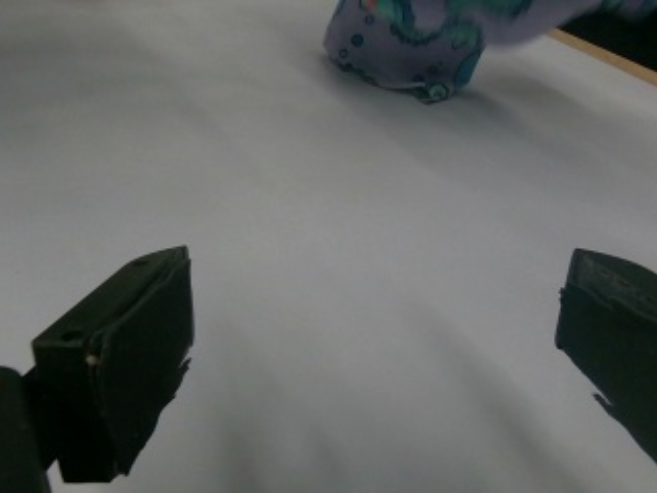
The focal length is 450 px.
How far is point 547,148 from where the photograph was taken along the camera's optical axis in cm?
28.6

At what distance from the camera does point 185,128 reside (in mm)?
257

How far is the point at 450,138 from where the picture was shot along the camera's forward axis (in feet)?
0.921

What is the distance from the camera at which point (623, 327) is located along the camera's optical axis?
7.4cm

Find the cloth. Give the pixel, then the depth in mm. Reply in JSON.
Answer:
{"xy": [409, 46], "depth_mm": 293}

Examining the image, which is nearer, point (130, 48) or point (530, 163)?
point (530, 163)

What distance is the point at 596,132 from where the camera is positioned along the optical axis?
1.010ft

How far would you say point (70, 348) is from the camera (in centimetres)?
6.0

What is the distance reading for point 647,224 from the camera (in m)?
0.244

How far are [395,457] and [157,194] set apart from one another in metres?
0.159

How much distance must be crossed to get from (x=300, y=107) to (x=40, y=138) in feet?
0.486

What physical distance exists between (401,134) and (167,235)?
15.5cm

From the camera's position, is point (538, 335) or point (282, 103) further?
point (282, 103)

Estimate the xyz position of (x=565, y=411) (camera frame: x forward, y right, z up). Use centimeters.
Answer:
(16.2, 8.7, -6.1)

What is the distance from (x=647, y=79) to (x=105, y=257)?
1.629ft

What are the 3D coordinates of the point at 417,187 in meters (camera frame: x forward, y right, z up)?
(0.244, 0.049, 0.032)

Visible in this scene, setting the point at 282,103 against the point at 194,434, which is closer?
the point at 194,434

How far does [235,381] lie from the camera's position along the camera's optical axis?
15.7 cm
